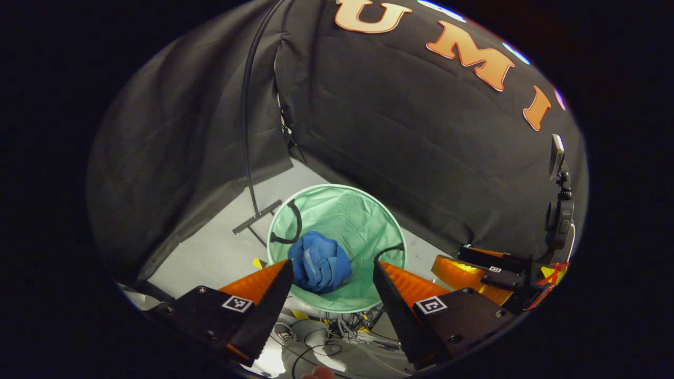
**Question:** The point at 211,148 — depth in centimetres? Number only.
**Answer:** 63.5

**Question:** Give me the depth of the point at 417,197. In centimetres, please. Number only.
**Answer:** 89.3

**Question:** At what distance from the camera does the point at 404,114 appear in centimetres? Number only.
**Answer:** 60.2

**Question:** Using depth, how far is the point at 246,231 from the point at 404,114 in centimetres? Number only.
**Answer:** 106.4

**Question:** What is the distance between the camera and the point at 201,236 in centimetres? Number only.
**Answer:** 75.5

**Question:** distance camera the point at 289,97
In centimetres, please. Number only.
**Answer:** 77.4

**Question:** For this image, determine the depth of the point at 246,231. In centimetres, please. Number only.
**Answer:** 85.7

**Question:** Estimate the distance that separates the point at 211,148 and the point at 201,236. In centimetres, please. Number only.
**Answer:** 60.6

